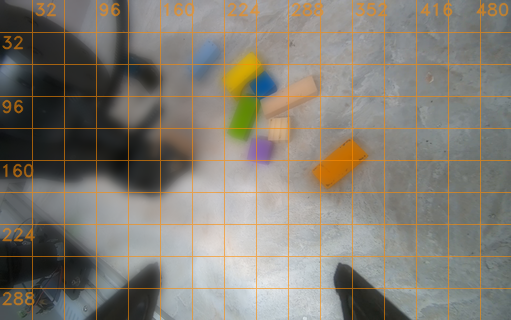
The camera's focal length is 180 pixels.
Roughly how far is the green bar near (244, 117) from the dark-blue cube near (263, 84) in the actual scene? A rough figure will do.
roughly 53 millimetres

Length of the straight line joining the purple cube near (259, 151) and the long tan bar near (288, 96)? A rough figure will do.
roughly 81 millimetres

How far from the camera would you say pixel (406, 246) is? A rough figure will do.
roughly 195 millimetres

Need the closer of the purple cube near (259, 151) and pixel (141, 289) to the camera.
pixel (141, 289)

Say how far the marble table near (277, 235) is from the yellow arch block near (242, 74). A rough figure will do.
roughly 219 millimetres

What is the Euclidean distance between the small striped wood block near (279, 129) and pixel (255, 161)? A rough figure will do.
roughly 52 millimetres

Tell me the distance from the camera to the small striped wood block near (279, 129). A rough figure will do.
roughly 246 millimetres

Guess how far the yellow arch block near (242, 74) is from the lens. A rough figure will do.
roughly 261 millimetres

